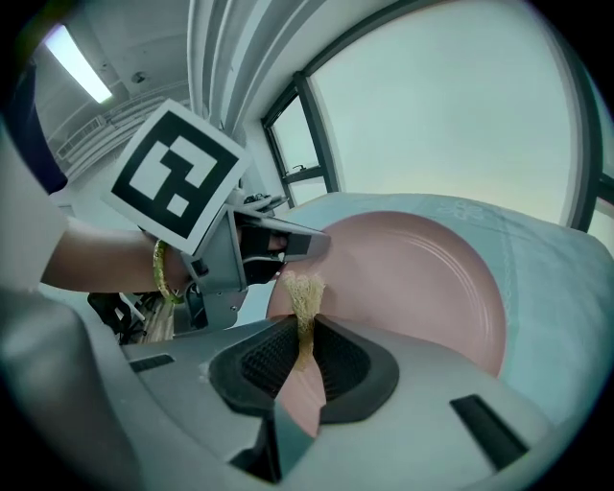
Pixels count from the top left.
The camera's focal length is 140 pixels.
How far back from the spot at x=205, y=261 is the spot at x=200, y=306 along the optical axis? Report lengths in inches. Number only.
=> 0.9
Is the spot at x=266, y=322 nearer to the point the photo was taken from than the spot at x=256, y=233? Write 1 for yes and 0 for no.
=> 1
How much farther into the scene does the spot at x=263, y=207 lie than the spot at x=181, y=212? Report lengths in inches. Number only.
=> 48.6
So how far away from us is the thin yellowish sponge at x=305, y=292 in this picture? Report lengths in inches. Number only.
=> 3.6
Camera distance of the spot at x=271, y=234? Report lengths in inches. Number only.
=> 5.1
